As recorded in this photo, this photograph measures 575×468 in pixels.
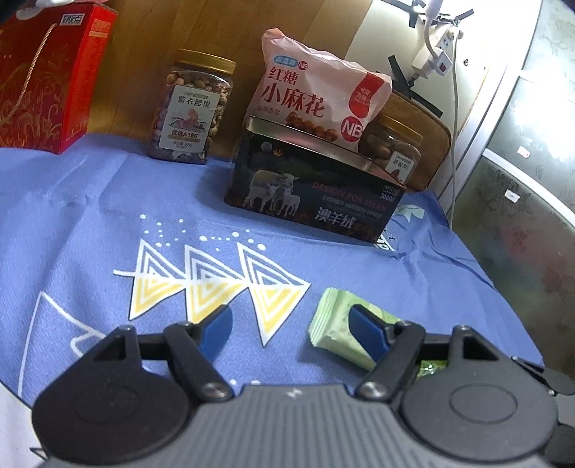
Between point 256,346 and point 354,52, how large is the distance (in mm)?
506

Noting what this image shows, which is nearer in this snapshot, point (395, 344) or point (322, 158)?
point (395, 344)

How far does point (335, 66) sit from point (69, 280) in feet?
1.409

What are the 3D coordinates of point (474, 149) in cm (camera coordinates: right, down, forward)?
(47.8, -25.9, 55.5)

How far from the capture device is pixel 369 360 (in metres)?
0.158

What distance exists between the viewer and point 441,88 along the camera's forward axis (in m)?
0.485

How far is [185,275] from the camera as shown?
174mm

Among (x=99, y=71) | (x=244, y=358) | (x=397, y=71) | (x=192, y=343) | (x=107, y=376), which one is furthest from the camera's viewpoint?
(x=397, y=71)

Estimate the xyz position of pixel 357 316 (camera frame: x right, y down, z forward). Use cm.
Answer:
(3.1, 3.4, 12.9)

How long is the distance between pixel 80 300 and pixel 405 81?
24.37 inches

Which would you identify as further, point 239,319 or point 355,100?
point 355,100

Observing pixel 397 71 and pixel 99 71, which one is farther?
pixel 397 71

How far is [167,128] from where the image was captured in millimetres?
298

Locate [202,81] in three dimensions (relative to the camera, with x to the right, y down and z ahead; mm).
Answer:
(-119, -216, 285)

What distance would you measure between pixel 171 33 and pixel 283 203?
329 mm

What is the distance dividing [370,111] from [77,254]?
18.01 inches

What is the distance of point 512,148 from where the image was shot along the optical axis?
1.522 ft

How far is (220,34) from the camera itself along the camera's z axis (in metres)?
0.308

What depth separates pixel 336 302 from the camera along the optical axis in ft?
0.626

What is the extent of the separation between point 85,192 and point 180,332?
0.645 ft

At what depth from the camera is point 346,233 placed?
33.0cm

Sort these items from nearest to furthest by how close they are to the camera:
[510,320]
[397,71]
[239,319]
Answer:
[239,319], [510,320], [397,71]

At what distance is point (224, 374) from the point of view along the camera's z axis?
0.129 meters
